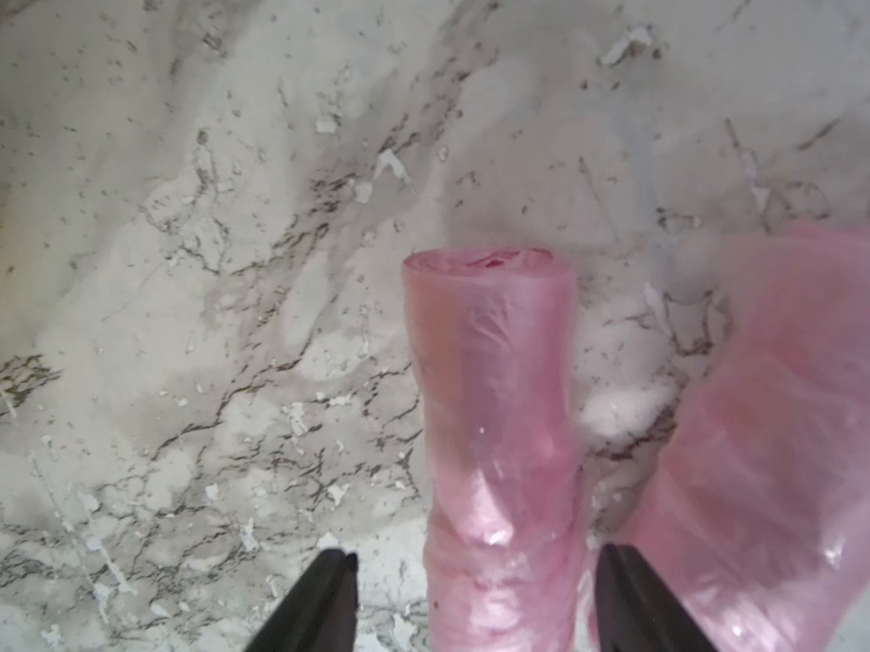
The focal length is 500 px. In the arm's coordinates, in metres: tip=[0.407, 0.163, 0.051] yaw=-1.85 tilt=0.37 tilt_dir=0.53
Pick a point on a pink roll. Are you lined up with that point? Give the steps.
Pink roll: pixel (495, 457)
Spot straight below the gripper: (485, 527)
Gap right in the picture ≈ 0.002 m
Gap up in the picture ≈ 0.016 m
Picture right, in the arm's axes = (cos(yaw), sin(yaw)) = (cos(-1.85), sin(-1.85)) = (-0.276, -0.961)
Picture up, in the arm's axes = (-sin(yaw), cos(yaw)) = (0.961, -0.276)
Move = gap right × picture right + gap up × picture up = 0.002 × (-0.276, -0.961) + 0.016 × (0.961, -0.276) = (0.015, -0.006) m
New position = tip + move = (0.407, 0.163) + (0.015, -0.006) = (0.422, 0.157) m
Distance to move = √(0.015² + (-0.006)²) = 0.016 m
Lined up (within 0.02 m)? 0.016 < 0.02, so yes
